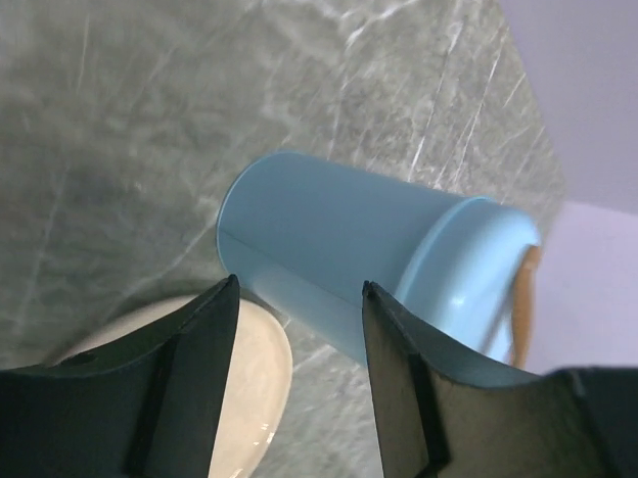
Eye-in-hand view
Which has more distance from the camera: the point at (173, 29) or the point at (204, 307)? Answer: the point at (173, 29)
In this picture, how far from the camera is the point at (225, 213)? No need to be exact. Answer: 10 in
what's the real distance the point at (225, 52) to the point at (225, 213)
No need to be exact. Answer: 4 in
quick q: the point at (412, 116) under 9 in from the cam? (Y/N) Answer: N
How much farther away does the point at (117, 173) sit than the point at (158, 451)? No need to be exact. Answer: 5 in
